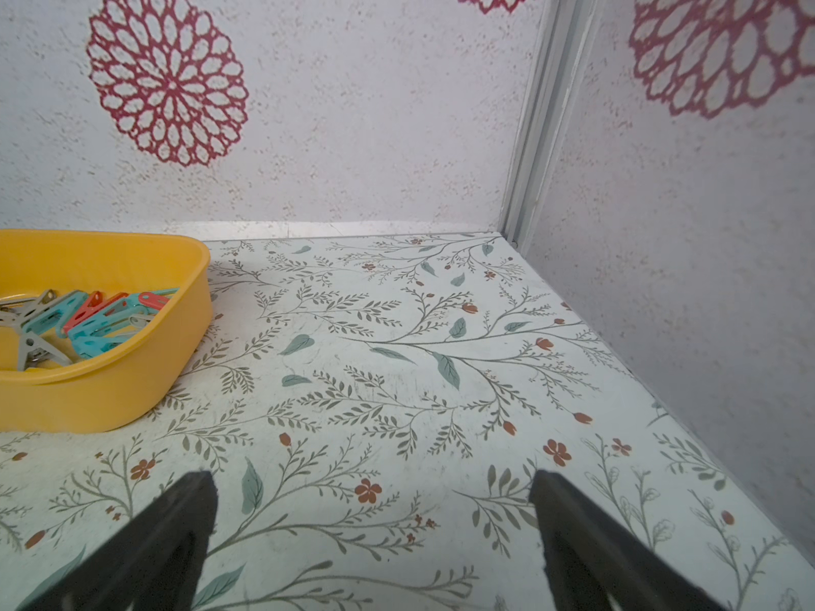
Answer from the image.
For someone being photographed and looking back at this camera, is the small plastic clothespins at <88, 322> on their right or left? right
If someone accidentally deleted half the image and the shallow yellow plastic storage box at <45, 403> vanished, which half went, right or left? left
